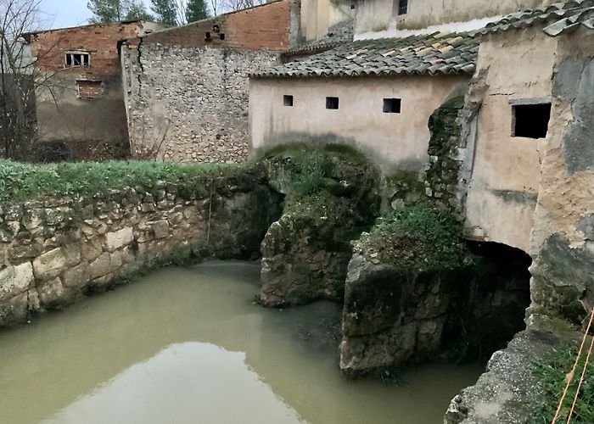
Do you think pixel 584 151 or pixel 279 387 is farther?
pixel 279 387

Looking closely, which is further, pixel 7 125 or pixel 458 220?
pixel 7 125

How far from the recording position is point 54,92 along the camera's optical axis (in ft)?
51.7

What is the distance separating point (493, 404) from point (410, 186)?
466 cm

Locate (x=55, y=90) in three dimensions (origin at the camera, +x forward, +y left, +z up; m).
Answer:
(15.77, 8.24, 4.16)

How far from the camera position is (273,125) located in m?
10.2

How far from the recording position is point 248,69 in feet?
52.9

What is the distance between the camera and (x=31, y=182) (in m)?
7.21

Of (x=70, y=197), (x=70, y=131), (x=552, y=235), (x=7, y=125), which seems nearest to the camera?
(x=552, y=235)

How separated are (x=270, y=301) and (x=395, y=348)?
98.2 inches

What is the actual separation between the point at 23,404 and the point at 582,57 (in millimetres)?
6873

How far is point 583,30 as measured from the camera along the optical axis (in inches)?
147

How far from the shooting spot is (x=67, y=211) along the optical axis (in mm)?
7469

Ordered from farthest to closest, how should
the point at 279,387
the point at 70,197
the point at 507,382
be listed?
the point at 70,197
the point at 279,387
the point at 507,382

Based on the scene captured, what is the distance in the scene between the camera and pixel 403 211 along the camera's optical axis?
711 cm

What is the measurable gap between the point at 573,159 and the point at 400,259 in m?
2.66

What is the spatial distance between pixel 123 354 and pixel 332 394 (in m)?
3.05

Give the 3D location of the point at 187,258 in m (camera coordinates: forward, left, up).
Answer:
(9.52, 2.27, -0.95)

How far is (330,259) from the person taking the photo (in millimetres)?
8086

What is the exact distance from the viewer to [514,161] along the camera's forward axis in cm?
568

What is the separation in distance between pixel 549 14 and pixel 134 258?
7.52 meters

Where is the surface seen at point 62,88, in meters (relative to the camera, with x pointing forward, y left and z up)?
(15.72, 7.99, 4.20)
